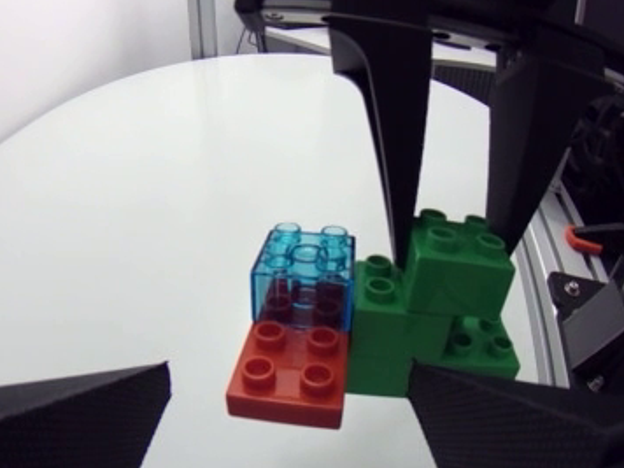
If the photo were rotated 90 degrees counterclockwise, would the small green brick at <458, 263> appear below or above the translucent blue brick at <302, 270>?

Above.

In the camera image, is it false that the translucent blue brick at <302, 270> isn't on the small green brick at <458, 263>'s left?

Yes.

